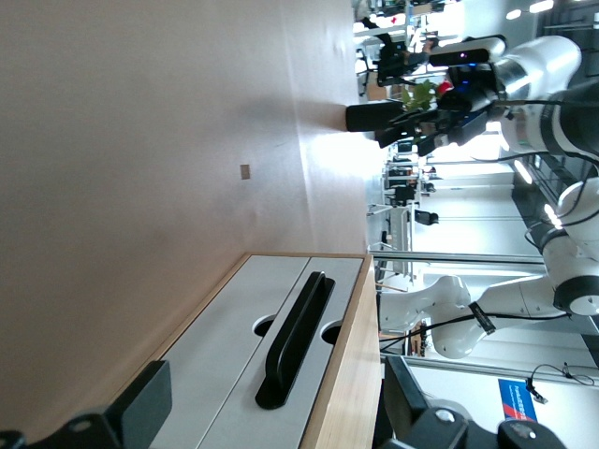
Report the depth value at the spot at (15, 332). Use a full sentence.
Answer: The spot at (15, 332) sits 26.4 centimetres from the camera.
Guess how far the spot at (135, 404) is from the lens. Use a full sentence.
Answer: Seen from the camera, the spot at (135, 404) lies at a depth of 11.8 centimetres.
distance camera the spot at (245, 392)
Use a full sentence.
Answer: Judging by eye, the spot at (245, 392) is 32.9 centimetres from the camera.
How far does the camera sit from the spot at (309, 37)? Use a full sentence.
Answer: The range from the camera to the spot at (309, 37) is 90.9 centimetres.
Not the pixel distance, the real one: how far is the spot at (245, 392) from the spot at (60, 238)? Use a full sentence.
Answer: The actual distance between the spot at (245, 392) and the spot at (60, 238) is close to 20.7 centimetres.
What distance separates the spot at (187, 47) from the camera? Use a full sentence.
Answer: Judging by eye, the spot at (187, 47) is 45.4 centimetres from the camera.
What is the direct line distance between the spot at (319, 172) and the spot at (309, 37)? Use a full sentence.
Answer: The spot at (319, 172) and the spot at (309, 37) are 34.0 centimetres apart.
dist the spot at (15, 332) to the spot at (135, 404)? Use a full sentence.
Answer: The distance from the spot at (15, 332) to the spot at (135, 404) is 21.4 centimetres.
